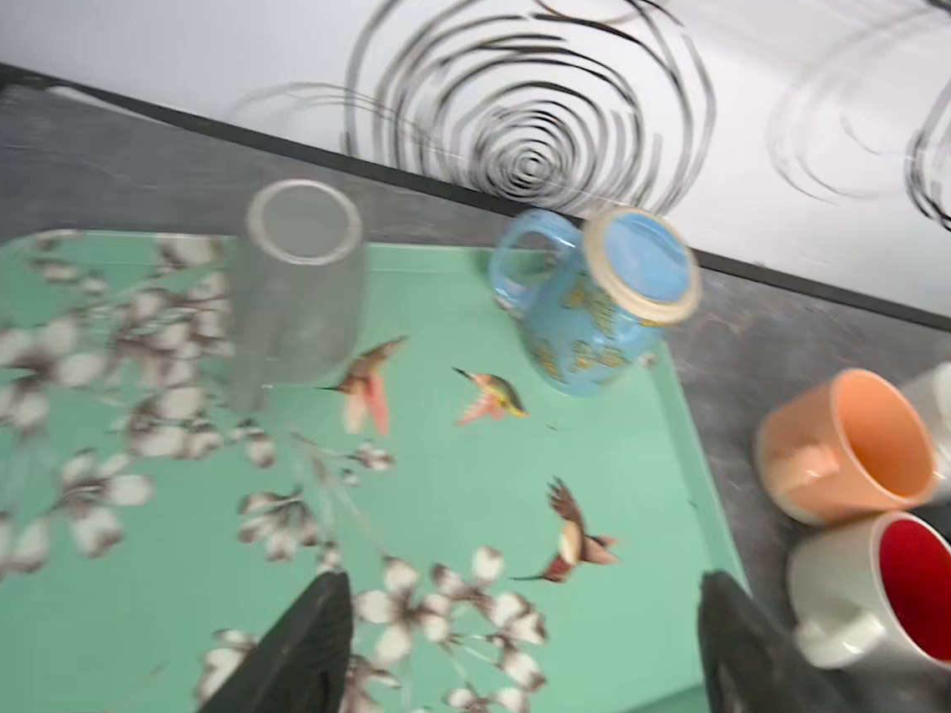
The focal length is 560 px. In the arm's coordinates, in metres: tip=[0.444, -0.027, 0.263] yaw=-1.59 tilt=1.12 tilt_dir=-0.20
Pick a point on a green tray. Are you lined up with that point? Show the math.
Green tray: at (83, 352)
Spot straight below the gripper: (339, 674)
Offset right in the image ≈ -0.165 m
Offset up in the image ≈ 0.140 m
Image right, in the arm's axes = (cos(yaw), sin(yaw)) = (cos(-1.59), sin(-1.59)) = (-0.019, -1.000)
Image up, in the arm's axes = (-sin(yaw), cos(yaw)) = (1.000, -0.019)
Move = offset right * image right + offset up * image up = -0.165 * (-0.019, -1.000) + 0.140 * (1.000, -0.019) = (0.143, 0.162) m
New position = tip + move = (0.444, -0.027) + (0.143, 0.162) = (0.587, 0.135) m
Distance to move = sqrt(0.143^2 + 0.162^2) = 0.216 m
Lined up (within 0.02 m)? 0.216 >= 0.02, so no
